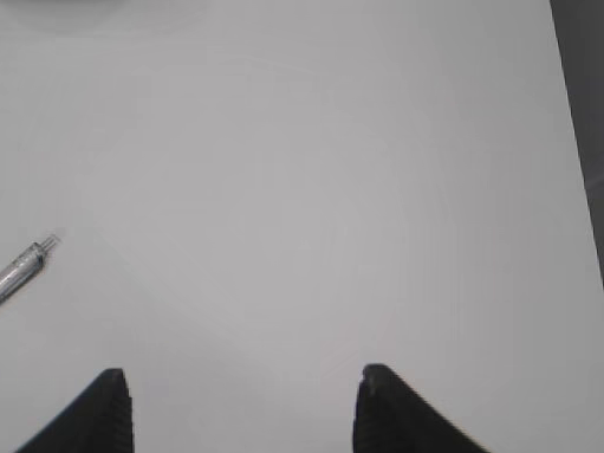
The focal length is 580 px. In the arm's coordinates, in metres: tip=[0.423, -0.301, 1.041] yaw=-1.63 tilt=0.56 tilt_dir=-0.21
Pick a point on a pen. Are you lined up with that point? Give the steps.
Pen: pixel (27, 265)
Where the gripper would land: (194, 351)
Offset right in the image ≈ -0.108 m
Offset up in the image ≈ 0.057 m
Image right, in the arm's axes = (cos(yaw), sin(yaw)) = (cos(-1.63), sin(-1.63)) = (-0.059, -0.998)
Image up, in the arm's axes = (-sin(yaw), cos(yaw)) = (0.998, -0.059)
Move = offset right × image right + offset up × image up = -0.108 × (-0.059, -0.998) + 0.057 × (0.998, -0.059) = (0.063, 0.104) m
New position = tip + move = (0.423, -0.301) + (0.063, 0.104) = (0.486, -0.197) m
Length of the move = √(0.063² + 0.104²) = 0.122 m
Lined up (within 0.02 m)? 0.122 ≥ 0.02, so no
